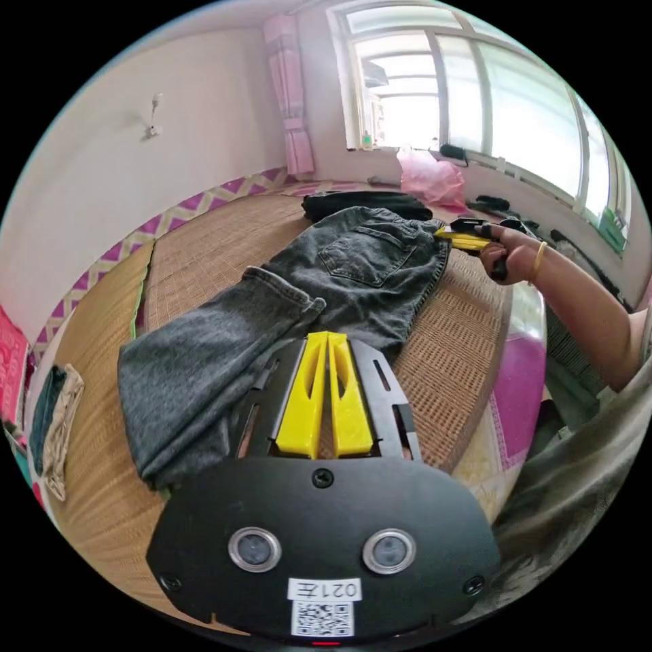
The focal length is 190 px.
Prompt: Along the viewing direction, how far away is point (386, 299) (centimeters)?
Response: 32.1

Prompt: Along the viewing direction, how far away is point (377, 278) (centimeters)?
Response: 35.3

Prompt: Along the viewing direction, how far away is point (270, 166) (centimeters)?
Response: 163.7

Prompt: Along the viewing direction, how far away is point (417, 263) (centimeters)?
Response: 36.3

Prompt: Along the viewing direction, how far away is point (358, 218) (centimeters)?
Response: 47.9

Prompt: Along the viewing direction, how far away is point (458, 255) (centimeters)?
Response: 43.8

